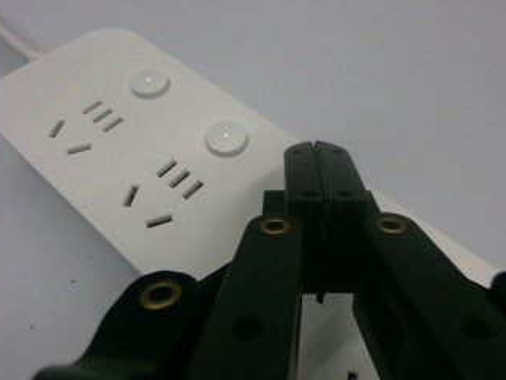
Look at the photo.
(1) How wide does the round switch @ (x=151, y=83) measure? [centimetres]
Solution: 1.5 cm
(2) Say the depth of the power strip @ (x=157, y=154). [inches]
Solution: 4.6 in
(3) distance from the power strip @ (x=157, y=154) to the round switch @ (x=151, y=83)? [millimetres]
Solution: 34 mm
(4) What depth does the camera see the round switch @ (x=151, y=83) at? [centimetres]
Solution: 13.2 cm
